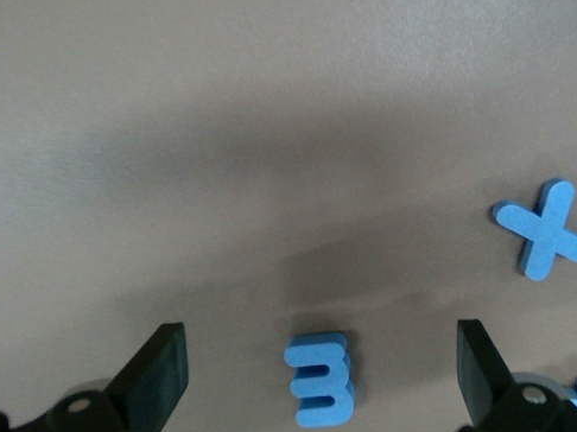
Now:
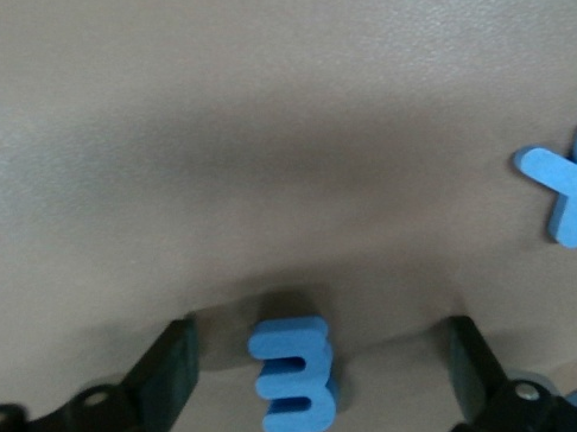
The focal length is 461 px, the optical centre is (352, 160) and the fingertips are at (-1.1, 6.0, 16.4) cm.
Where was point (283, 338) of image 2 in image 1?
[311, 350]
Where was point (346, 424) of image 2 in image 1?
[361, 417]
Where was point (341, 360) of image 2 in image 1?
[358, 366]
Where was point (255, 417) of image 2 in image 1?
[290, 411]
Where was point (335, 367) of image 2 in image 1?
[353, 372]
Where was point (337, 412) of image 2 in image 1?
[355, 407]
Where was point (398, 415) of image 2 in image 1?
[403, 409]
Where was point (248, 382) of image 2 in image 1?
[284, 384]
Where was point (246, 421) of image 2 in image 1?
[283, 414]
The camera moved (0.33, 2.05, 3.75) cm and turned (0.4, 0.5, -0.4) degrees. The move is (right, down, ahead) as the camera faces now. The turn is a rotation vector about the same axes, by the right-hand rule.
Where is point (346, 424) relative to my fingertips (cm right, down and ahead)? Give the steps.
In image 1: (361, 417)
Lens distortion: small
Corrected for the turn = (361, 417) rotated by (-0.4, -0.5, 0.4) degrees = (355, 421)
Disparity in x = 355 - 346 = 9 px, too small to triangulate
Depth by eye ≈ 14.8 cm
Right of the camera = (x - centre x) · depth / focal length = (346 - 352) · 14.8 / 461 = -0.2 cm
Down from the camera = (y - centre y) · depth / focal length = (424 - 160) · 14.8 / 461 = 8.5 cm
From the fingertips = (right, down, depth) - fingertips = (-0.2, 8.5, 14.8) - (-1.1, 6.0, 16.4) = (0.9, 2.5, -1.6) cm
Is that point where the fingertips would close? no
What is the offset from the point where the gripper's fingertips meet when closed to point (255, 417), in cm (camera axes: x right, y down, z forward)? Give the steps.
In image 1: (290, 411)
Lens distortion: small
Corrected for the turn = (290, 411) rotated by (-0.4, -0.5, 0.4) degrees = (284, 415)
Disparity in x = 284 - 255 = 29 px
Pixels from centre = 284 - 352 = -68 px
Depth = (focal length · move right - pixels from centre · move ahead) / disparity = (461 · 0.33 - (-68) · 3.75) / 29 = (152.13 - (-255)) / 29 = 407.13 / 29 = 14.0 cm
Right of the camera = (x - centre x) · depth / focal length = (255 - 352) · 14.0 / 461 = -2.9 cm
Down from the camera = (y - centre y) · depth / focal length = (417 - 160) · 14.0 / 461 = 7.8 cm
From the fingertips = (right, down, depth) - fingertips = (-2.9, 7.8, 14.0) - (-1.1, 6.0, 16.4) = (-1.8, 1.8, -2.4) cm
Is that point where the fingertips would close? maybe
